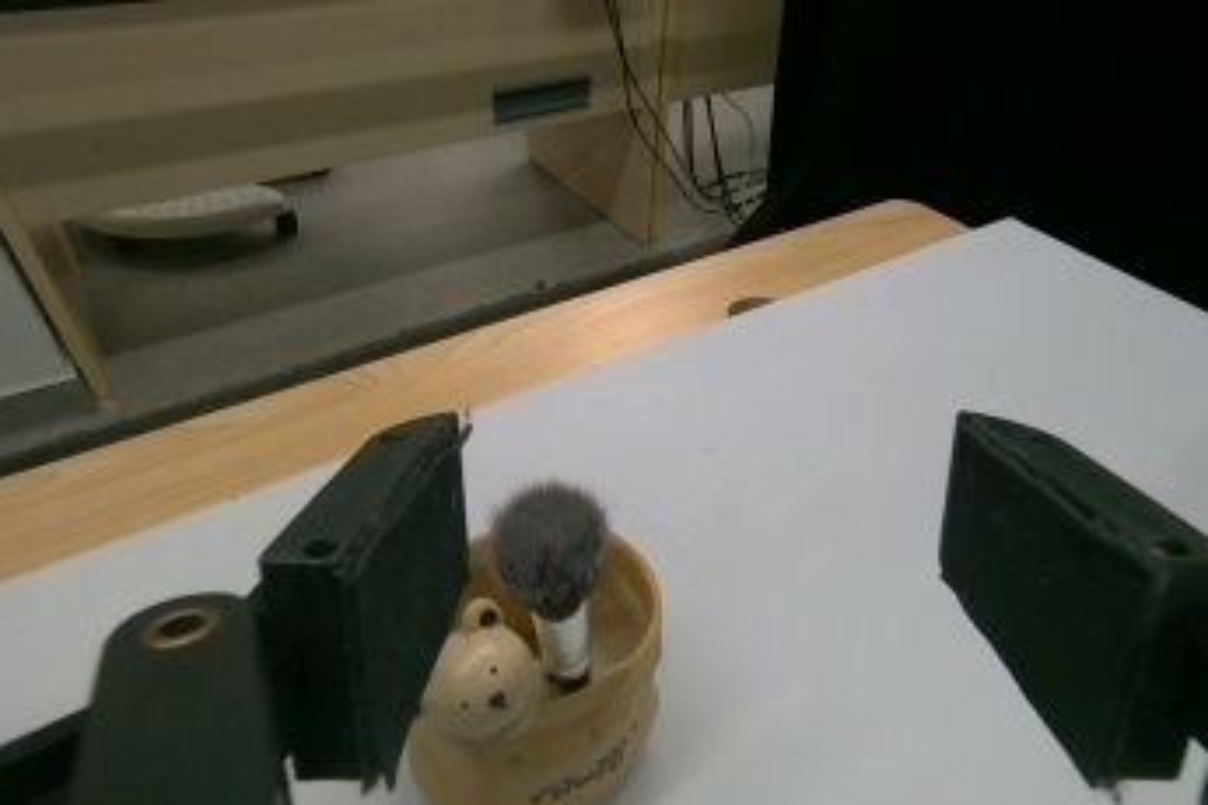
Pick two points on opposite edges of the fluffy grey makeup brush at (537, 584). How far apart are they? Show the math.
Physical span ≈ 1.8 cm
Opposite edges: (502, 584), (593, 584)
Span in pixels = 593 - 502 = 91 px
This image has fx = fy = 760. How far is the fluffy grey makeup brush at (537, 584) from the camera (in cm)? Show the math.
Distance from the camera = focal length × physical span / span in pixels = 760 × 1.8 / 91 = 15.0 cm
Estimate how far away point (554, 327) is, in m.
0.506
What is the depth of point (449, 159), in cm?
212.7
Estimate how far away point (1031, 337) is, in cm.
49.0
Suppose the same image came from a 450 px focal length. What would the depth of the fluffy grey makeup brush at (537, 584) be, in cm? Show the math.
Distance from the camera = focal length × physical span / span in pixels = 450 × 1.8 / 91 = 8.9 cm
